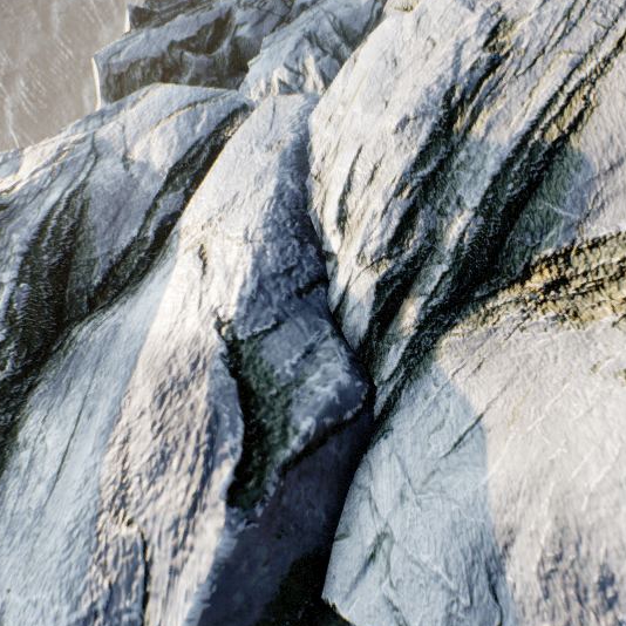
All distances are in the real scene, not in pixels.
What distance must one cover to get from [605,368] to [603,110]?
1806 millimetres

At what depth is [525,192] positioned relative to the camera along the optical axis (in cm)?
289

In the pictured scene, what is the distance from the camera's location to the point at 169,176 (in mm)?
7651

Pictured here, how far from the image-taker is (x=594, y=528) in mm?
1830

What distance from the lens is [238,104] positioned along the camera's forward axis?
8.09 metres

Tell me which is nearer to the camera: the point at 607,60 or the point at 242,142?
the point at 607,60

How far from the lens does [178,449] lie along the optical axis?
323 centimetres

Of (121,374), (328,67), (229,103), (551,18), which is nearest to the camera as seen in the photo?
(551,18)

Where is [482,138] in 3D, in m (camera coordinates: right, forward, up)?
(1.38, 3.06, 1.41)

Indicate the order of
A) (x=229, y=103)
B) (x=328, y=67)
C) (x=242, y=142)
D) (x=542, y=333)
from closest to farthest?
(x=542, y=333), (x=242, y=142), (x=229, y=103), (x=328, y=67)

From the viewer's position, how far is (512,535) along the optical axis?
2104mm

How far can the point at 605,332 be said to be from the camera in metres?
2.27

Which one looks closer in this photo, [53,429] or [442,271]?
[442,271]

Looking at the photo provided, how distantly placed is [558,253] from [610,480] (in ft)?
4.96

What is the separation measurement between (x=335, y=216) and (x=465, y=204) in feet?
4.59

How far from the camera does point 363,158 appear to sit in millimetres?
3898

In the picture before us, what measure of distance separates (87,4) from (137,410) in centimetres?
9026

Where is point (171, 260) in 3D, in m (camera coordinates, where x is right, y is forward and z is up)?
(-2.25, 6.04, 0.83)

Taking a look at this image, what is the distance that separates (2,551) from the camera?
4.45 m

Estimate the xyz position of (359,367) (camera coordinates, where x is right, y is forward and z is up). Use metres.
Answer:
(0.43, 3.42, -0.50)

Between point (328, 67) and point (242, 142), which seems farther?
point (328, 67)

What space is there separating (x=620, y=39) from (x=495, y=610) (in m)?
3.76

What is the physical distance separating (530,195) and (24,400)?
7.27m
